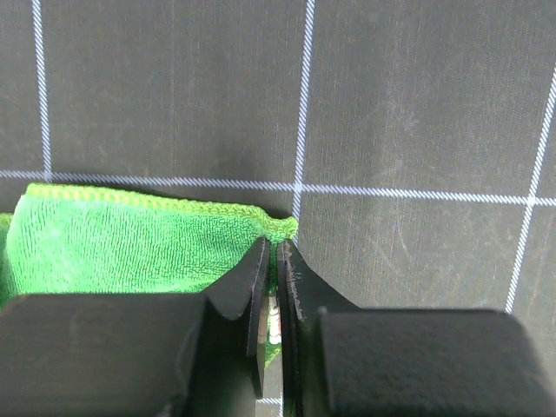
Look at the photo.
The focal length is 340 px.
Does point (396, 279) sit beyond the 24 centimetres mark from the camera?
no
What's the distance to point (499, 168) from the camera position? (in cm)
Roughly 14.8 centimetres from the viewpoint.
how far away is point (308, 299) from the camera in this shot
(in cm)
I'd estimate 8.3 centimetres.
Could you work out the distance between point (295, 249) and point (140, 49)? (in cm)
Close to 10.2 centimetres.
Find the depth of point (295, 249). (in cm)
Roughly 13.0 centimetres.
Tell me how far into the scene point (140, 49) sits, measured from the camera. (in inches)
Roughly 5.4 inches from the viewpoint.
